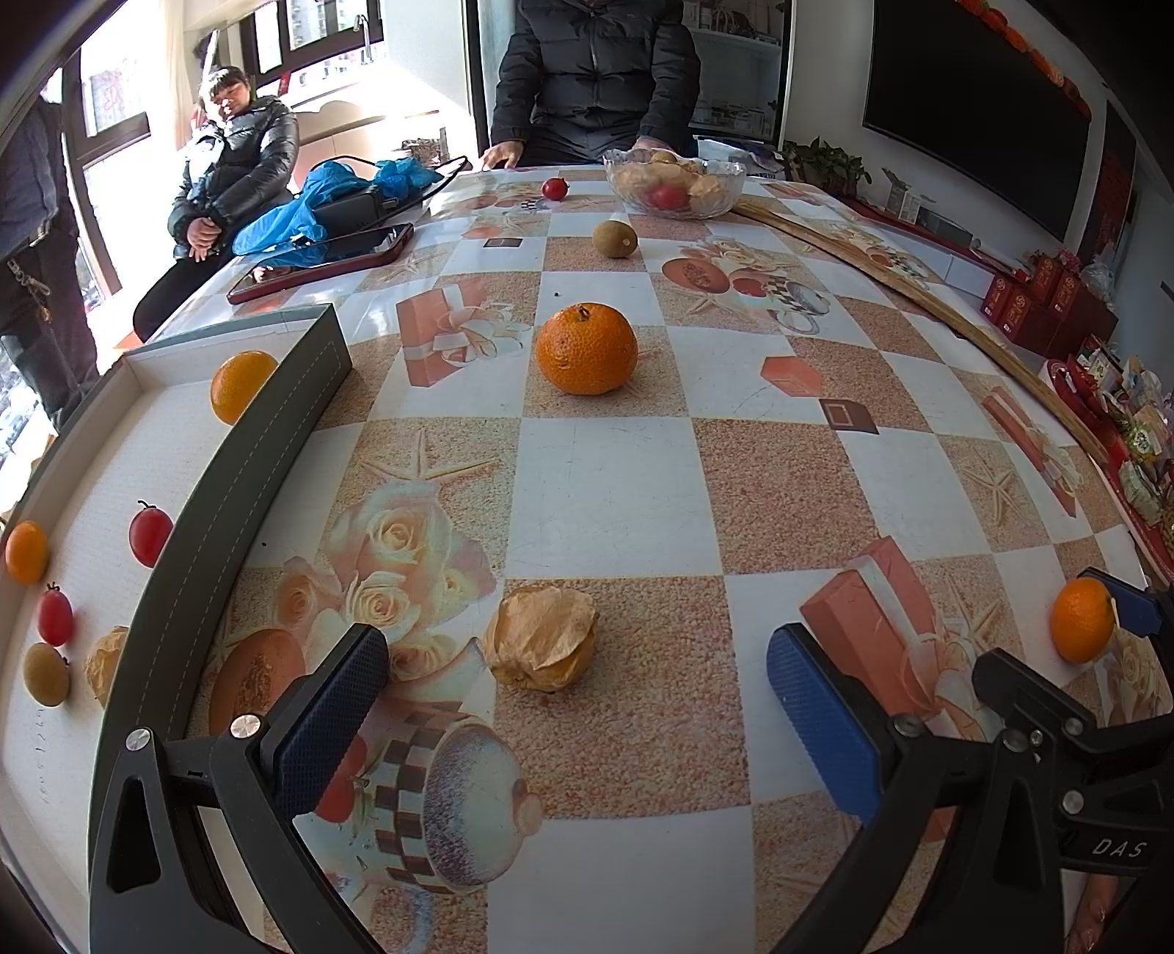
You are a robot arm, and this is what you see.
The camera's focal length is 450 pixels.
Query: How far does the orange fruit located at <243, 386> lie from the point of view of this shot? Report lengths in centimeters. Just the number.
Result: 14.7
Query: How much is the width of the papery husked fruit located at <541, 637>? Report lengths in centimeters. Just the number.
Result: 2.4
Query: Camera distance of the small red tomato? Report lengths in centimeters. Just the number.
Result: 33.6
